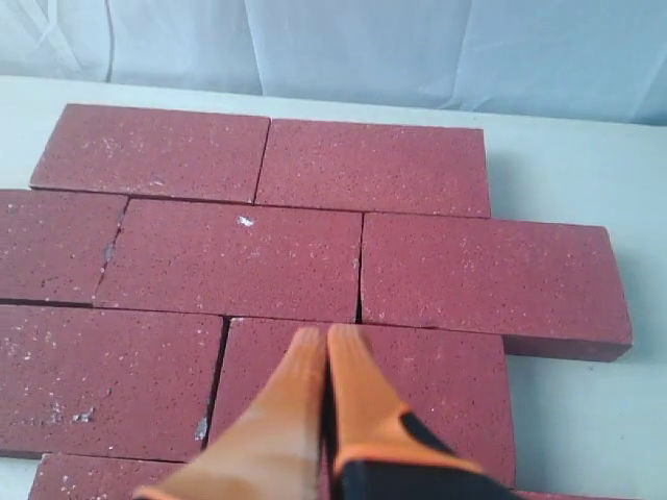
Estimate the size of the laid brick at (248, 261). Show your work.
True size ≈ 23.7 cm
Edges: (113, 253), (359, 268)
Size in the image = √((359 − 113)² + (268 − 253)²) = 246 px
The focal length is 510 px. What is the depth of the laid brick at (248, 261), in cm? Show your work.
Depth = focal length × true size / size in the image = 510 × 23.7 / 246 = 49.1 cm
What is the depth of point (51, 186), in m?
0.540
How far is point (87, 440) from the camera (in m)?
0.409
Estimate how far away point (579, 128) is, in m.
0.643
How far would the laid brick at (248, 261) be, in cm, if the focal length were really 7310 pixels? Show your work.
Depth = focal length × true size / size in the image = 7310 × 23.7 / 246 = 704.3 cm
